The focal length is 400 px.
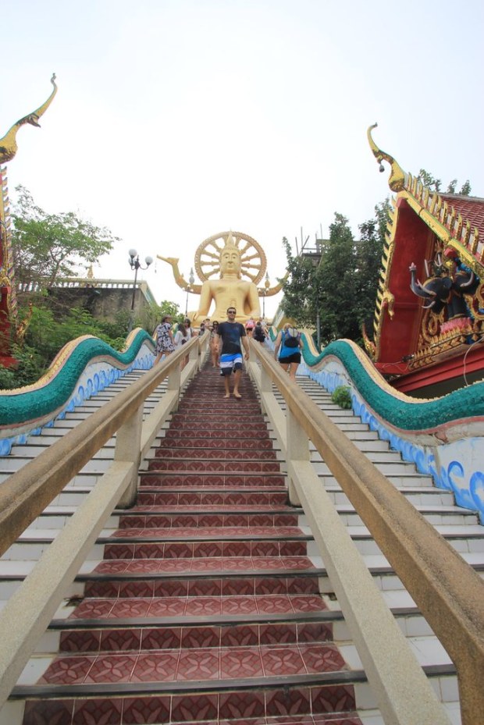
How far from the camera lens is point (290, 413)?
10.2 ft

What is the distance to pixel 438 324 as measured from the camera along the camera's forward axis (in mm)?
7441

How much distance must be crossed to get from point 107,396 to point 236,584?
446 centimetres

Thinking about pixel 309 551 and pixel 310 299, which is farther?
pixel 310 299

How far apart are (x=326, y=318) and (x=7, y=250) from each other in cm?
779

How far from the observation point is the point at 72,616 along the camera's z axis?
1.96 meters

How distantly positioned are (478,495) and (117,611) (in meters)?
2.70

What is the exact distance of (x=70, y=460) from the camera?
1.67 meters

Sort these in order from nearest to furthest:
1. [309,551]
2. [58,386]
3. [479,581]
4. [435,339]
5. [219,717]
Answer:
1. [479,581]
2. [219,717]
3. [309,551]
4. [58,386]
5. [435,339]

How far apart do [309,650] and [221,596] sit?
0.54 m

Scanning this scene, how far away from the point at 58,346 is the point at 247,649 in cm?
968

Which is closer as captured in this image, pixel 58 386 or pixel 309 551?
pixel 309 551

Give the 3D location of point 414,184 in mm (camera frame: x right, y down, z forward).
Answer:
(3024, -3113, 6949)

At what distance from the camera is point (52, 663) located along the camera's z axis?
1.74 metres

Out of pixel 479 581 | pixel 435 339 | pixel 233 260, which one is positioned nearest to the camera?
pixel 479 581

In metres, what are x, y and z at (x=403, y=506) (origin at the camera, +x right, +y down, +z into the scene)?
(0.55, 0.49, 1.36)

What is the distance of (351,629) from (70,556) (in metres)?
1.25

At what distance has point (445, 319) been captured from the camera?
7.08m

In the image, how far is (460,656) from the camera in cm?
89

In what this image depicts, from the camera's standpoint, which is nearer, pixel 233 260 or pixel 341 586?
pixel 341 586

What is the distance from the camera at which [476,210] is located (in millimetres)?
6953

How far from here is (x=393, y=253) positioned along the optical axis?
786 centimetres

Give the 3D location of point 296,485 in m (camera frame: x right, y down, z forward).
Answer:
(0.36, 0.83, 2.66)
